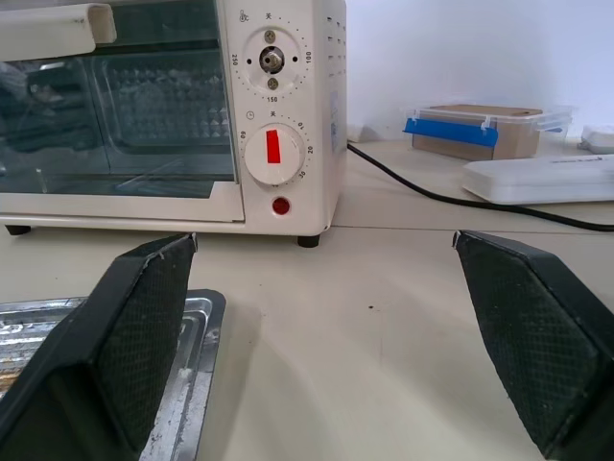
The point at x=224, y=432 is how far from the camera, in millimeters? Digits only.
154

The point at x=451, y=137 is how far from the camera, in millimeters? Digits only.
514

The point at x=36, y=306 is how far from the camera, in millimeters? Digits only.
218

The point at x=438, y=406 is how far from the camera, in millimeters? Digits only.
159

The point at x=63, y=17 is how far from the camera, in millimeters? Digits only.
211

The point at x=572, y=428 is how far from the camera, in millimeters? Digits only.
61

